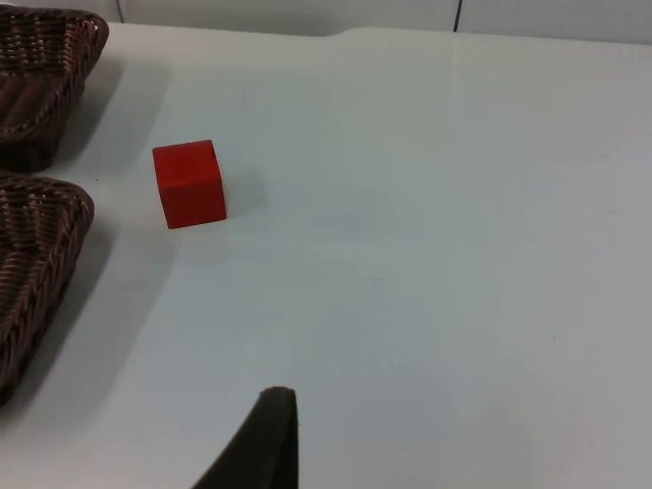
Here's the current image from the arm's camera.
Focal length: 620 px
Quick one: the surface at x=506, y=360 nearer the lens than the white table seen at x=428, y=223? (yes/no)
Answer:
yes
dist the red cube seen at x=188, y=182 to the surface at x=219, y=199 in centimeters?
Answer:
approx. 3.0 centimeters
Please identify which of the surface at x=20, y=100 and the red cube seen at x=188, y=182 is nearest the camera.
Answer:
the red cube seen at x=188, y=182
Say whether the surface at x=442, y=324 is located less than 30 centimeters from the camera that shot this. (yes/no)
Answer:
no
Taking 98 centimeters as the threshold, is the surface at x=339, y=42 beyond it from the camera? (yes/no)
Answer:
no
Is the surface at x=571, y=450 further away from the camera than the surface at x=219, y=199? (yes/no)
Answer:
no
